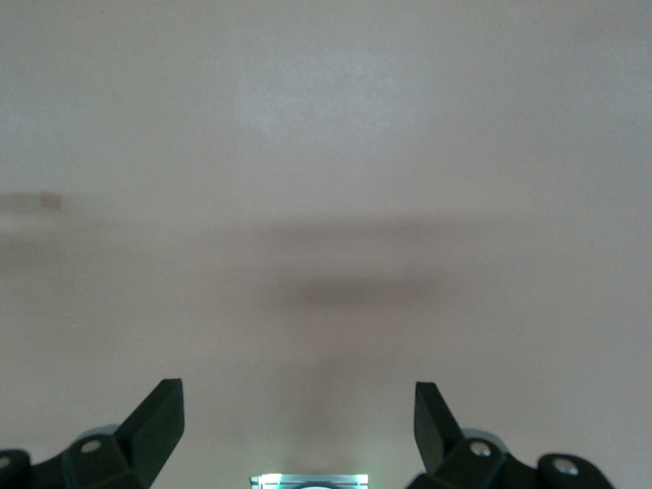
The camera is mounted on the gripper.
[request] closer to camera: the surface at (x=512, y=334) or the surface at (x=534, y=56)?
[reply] The surface at (x=534, y=56)
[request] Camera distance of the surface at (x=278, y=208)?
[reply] 542 millimetres
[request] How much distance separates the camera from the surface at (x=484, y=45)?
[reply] 485 millimetres
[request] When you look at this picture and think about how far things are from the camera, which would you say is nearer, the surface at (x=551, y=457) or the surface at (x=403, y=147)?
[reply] The surface at (x=551, y=457)
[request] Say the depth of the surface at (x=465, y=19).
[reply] 479 millimetres
